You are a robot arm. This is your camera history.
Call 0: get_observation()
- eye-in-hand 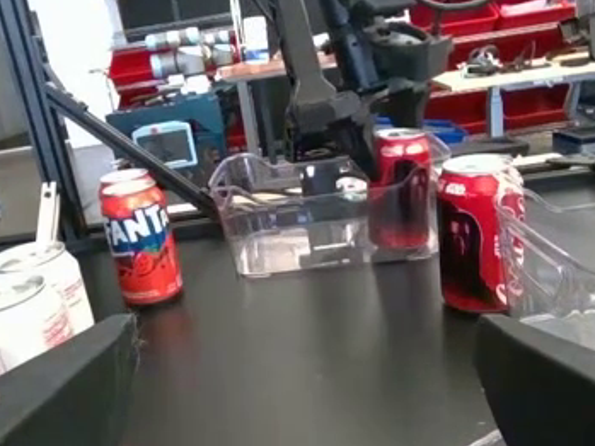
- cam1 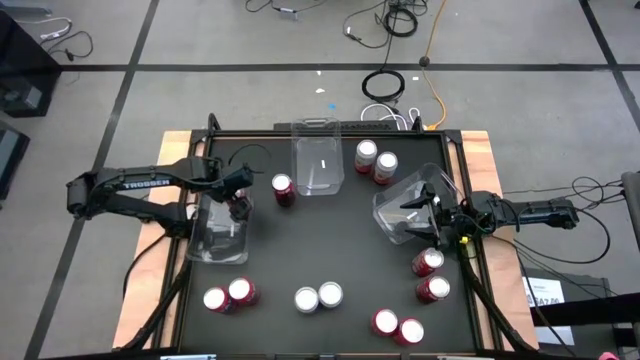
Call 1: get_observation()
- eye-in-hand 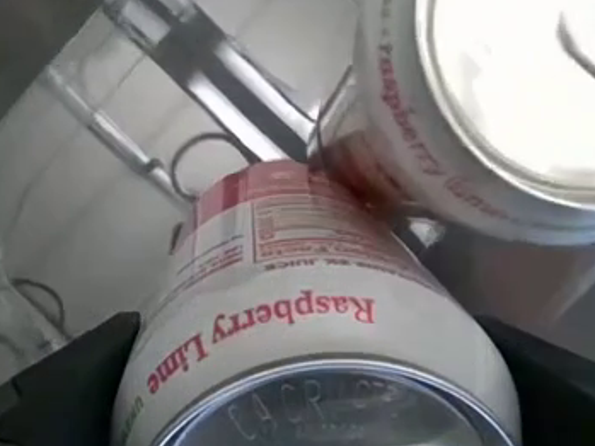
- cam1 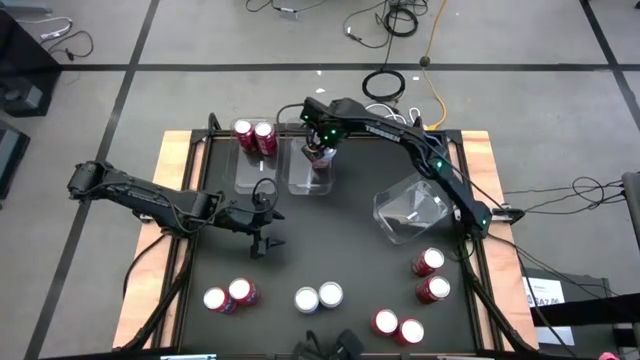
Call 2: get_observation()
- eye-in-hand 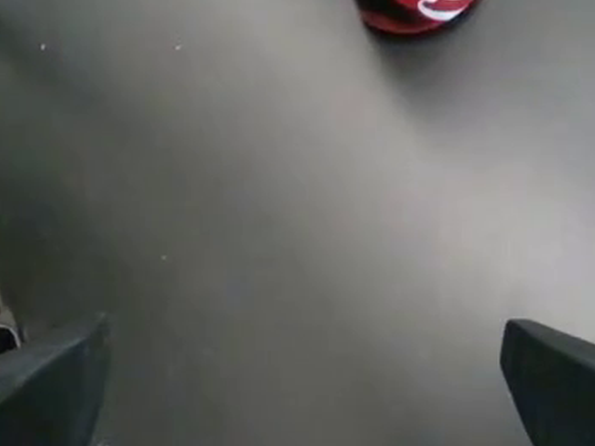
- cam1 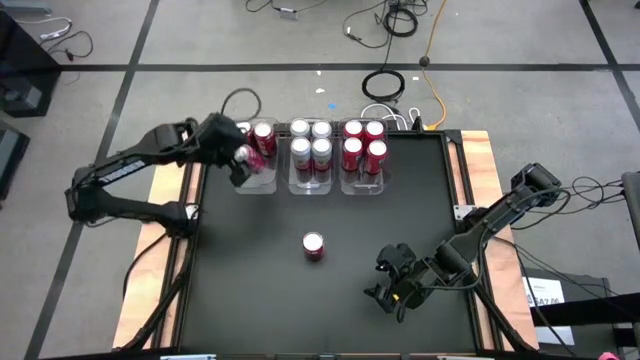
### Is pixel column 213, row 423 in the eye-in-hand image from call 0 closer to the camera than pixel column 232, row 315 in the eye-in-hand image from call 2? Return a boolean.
False

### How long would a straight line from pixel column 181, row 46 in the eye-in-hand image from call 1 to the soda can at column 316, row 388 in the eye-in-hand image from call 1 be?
Approx. 6.1 in

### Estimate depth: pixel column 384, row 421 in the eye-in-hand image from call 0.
Approx. 14.0 in

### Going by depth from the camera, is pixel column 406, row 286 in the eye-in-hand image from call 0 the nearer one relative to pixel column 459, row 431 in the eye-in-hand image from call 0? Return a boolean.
False

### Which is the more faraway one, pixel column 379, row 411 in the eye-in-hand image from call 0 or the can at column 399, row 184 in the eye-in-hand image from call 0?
The can at column 399, row 184 in the eye-in-hand image from call 0

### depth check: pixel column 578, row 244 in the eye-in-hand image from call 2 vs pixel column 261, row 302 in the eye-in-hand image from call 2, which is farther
Pixel column 261, row 302 in the eye-in-hand image from call 2

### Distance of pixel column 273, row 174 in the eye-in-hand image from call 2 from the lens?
Approx. 11.2 in

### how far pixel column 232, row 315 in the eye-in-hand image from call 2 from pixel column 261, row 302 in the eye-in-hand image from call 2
Approx. 0.7 in

